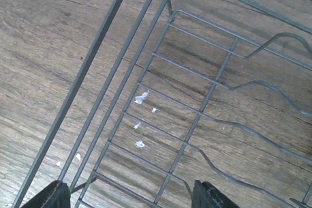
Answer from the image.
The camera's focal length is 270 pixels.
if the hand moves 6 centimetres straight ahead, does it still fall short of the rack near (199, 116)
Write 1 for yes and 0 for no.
1
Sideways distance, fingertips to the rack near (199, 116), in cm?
For the fingers to line up with the rack near (199, 116), the hand should shift 6.0 centimetres to the right.
